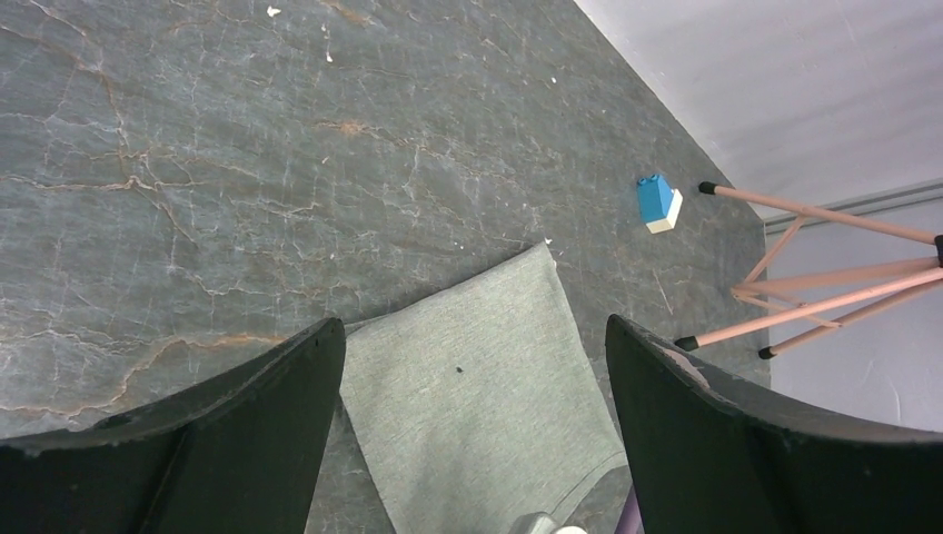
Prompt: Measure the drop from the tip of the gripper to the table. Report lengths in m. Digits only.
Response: 0.206

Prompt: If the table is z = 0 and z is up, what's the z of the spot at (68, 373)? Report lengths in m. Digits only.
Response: 0.000

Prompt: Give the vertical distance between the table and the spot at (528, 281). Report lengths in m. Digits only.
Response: 0.017

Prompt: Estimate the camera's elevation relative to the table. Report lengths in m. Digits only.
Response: 0.320

